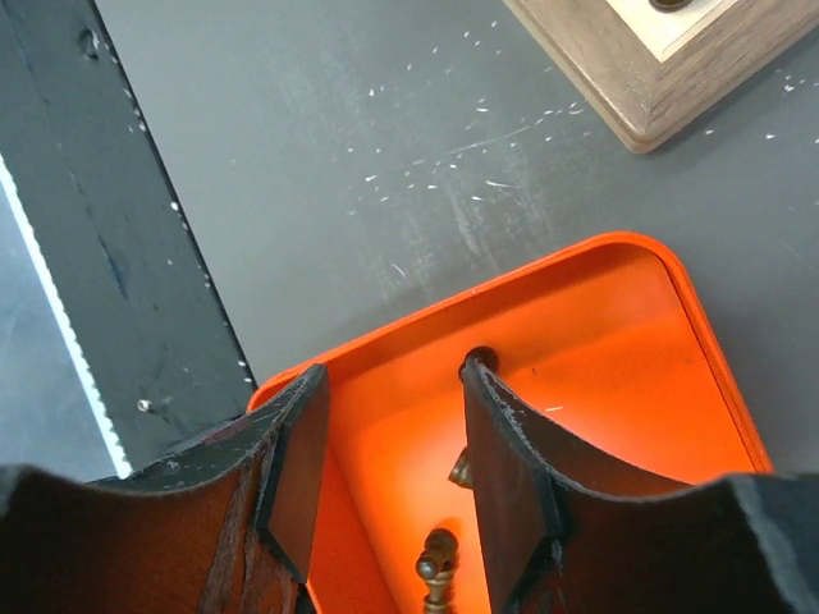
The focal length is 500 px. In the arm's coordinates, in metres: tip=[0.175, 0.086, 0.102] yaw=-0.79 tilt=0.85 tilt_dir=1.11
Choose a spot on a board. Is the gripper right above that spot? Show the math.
Board: at (649, 69)
Going straight down, the gripper lands at: (466, 339)
Offset right in the image ≈ 0.072 m
Offset up in the image ≈ 0.106 m
Image right, in the arm's axes = (cos(yaw), sin(yaw)) = (cos(-0.79), sin(-0.79)) = (0.704, -0.710)
Image up, in the arm's axes = (-sin(yaw), cos(yaw)) = (0.710, 0.704)
Move = offset right × image right + offset up × image up = 0.072 × (0.704, -0.710) + 0.106 × (0.710, 0.704) = (0.126, 0.024) m
Target = tip + move = (0.175, 0.086) + (0.126, 0.024) = (0.301, 0.110) m
Length of the move = √(0.126² + 0.024²) = 0.128 m
Lined up (within 0.02 m)? 0.128 ≥ 0.02, so no
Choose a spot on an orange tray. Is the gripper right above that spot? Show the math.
Orange tray: at (602, 338)
Going straight down, the gripper lands at: (466, 339)
Offset right in the image ≈ 0.060 m
Offset up in the image ≈ 0.004 m
Image right, in the arm's axes = (cos(yaw), sin(yaw)) = (cos(-0.79), sin(-0.79)) = (0.704, -0.710)
Image up, in the arm's axes = (-sin(yaw), cos(yaw)) = (0.710, 0.704)
Move = offset right × image right + offset up × image up = 0.060 × (0.704, -0.710) + 0.004 × (0.710, 0.704) = (0.045, -0.040) m
Target = tip + move = (0.175, 0.086) + (0.045, -0.040) = (0.220, 0.046) m
Length of the move = √(0.045² + (-0.040)²) = 0.060 m
Lined up (within 0.02 m)? 0.060 ≥ 0.02, so no
